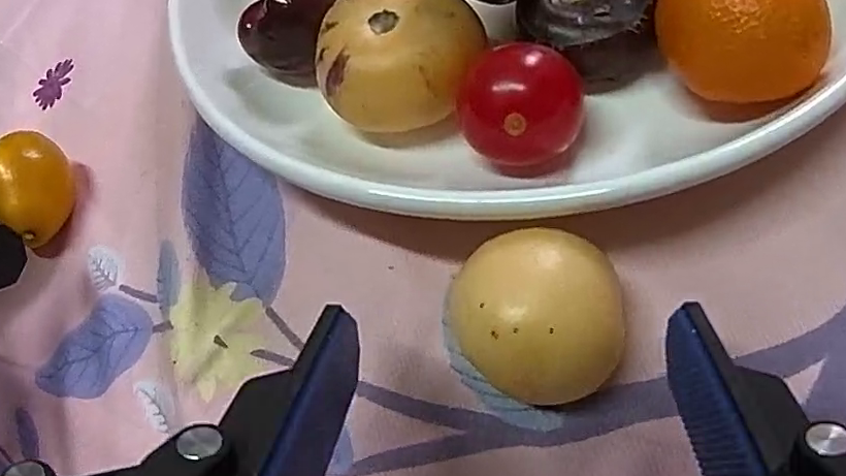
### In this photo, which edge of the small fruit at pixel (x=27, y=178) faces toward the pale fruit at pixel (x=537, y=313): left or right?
right

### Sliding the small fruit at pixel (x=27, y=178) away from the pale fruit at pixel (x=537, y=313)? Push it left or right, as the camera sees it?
left

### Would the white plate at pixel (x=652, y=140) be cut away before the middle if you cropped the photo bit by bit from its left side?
no

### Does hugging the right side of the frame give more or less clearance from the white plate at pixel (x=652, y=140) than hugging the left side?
less

